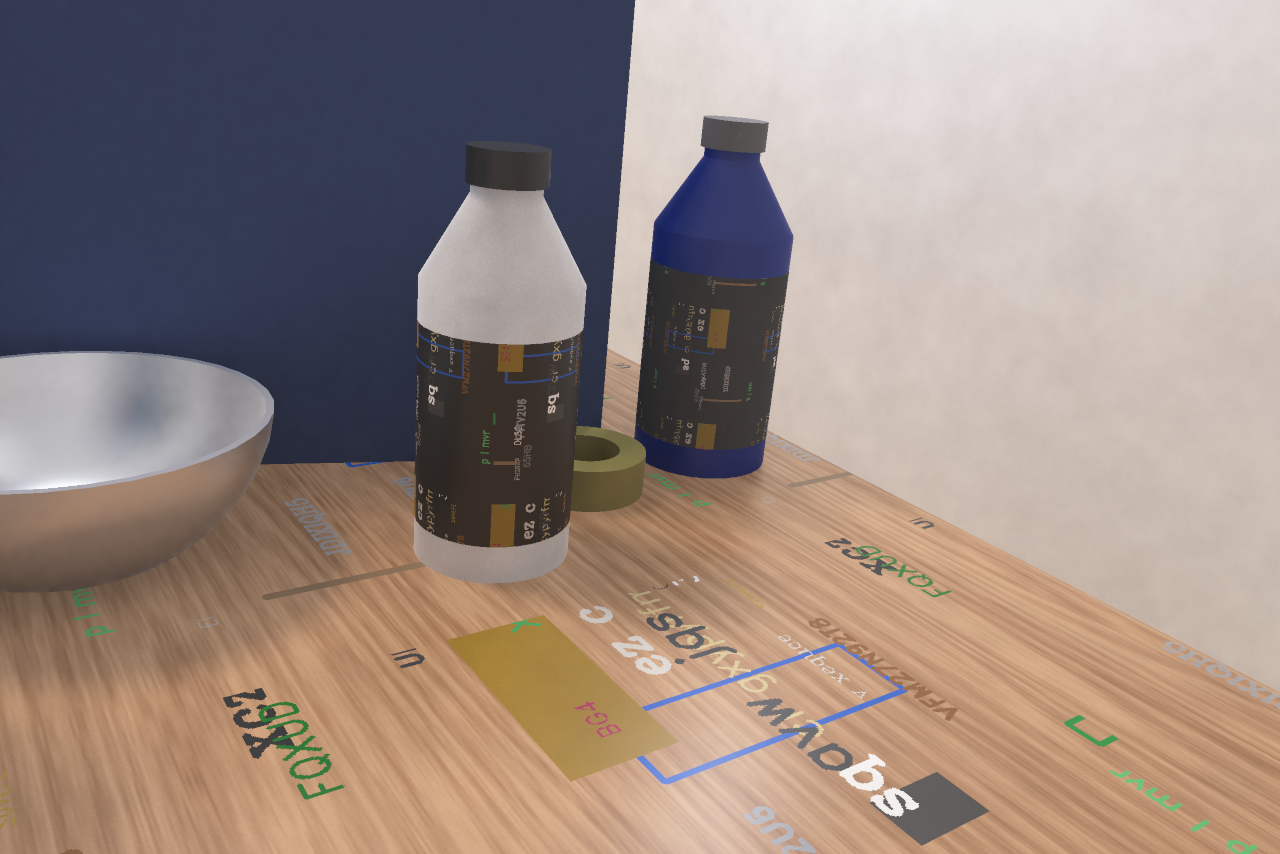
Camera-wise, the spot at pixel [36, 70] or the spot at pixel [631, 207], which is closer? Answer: the spot at pixel [36, 70]
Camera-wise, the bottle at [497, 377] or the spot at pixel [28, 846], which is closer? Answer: the spot at pixel [28, 846]
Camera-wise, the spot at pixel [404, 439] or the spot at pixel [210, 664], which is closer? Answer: the spot at pixel [210, 664]
